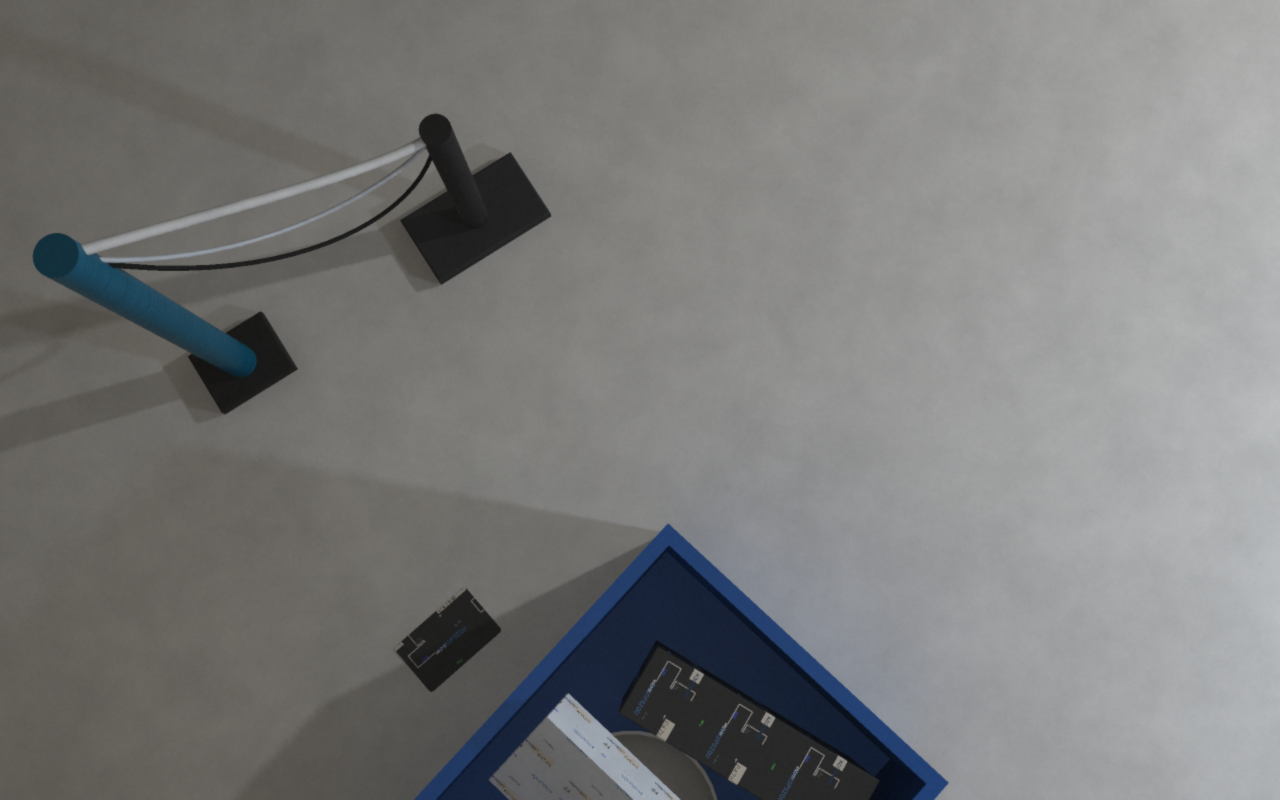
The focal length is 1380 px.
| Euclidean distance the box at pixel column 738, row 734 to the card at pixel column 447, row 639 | 0.31 metres |
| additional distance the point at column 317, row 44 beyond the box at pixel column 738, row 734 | 0.26 metres |
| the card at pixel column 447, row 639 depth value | 1.27 metres |
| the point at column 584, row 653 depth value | 1.27 metres |
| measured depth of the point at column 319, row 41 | 1.36 metres |
